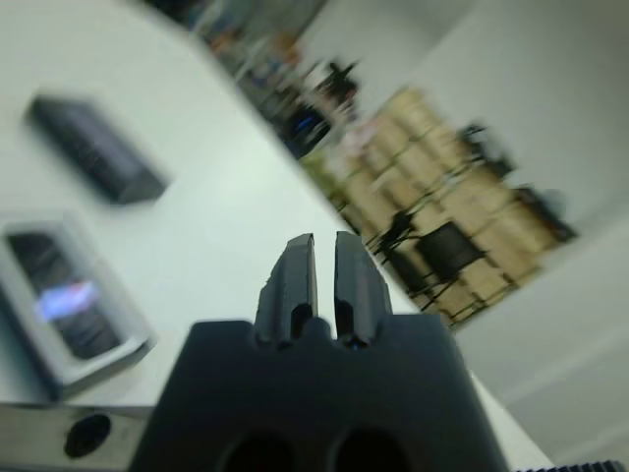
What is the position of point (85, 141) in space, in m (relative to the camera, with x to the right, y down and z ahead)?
(-0.197, -0.091, 0.236)

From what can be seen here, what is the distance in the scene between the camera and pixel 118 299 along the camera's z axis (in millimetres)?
177

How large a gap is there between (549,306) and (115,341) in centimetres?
274.8

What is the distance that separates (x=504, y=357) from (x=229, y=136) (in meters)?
2.619

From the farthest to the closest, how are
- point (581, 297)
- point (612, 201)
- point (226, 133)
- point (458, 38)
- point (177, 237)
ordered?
point (458, 38) > point (612, 201) > point (581, 297) > point (226, 133) > point (177, 237)

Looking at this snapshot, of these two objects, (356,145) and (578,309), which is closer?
(578,309)

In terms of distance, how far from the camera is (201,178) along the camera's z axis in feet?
1.250

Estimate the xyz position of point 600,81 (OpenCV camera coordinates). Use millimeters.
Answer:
(2389, -1482, 2423)

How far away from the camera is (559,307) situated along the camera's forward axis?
216.4 cm

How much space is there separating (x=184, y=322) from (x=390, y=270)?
2224 millimetres

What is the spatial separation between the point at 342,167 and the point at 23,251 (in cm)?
265.6

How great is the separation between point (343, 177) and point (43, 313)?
104.69 inches

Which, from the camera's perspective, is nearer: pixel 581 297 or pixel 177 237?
pixel 177 237

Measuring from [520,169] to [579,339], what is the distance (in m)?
1.554

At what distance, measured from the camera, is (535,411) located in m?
2.230

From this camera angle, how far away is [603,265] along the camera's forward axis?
2.043 metres

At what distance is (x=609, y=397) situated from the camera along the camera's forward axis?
6.640 feet

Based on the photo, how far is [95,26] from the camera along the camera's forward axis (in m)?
0.443

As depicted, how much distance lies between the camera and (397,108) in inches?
119.61

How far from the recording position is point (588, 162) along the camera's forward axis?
2512 millimetres

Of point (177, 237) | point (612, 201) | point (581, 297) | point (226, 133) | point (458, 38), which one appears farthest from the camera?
point (458, 38)

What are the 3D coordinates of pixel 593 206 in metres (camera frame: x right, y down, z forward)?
(2.349, -0.406, 2.513)

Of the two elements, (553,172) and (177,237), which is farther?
(553,172)
